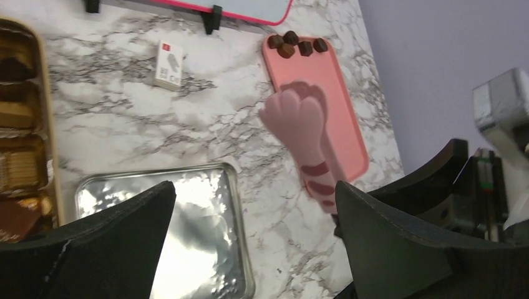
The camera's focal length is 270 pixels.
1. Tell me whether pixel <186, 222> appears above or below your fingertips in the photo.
Pixel <186, 222> appears below the fingertips in the photo.
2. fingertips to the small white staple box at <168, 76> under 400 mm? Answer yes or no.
Yes
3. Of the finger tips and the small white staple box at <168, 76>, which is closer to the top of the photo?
The small white staple box at <168, 76> is nearer the top of the photo than the finger tips.
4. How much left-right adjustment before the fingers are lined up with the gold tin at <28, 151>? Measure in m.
Something like 0.186 m left.
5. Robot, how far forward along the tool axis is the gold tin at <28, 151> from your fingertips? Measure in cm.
Roughly 6.1 cm.
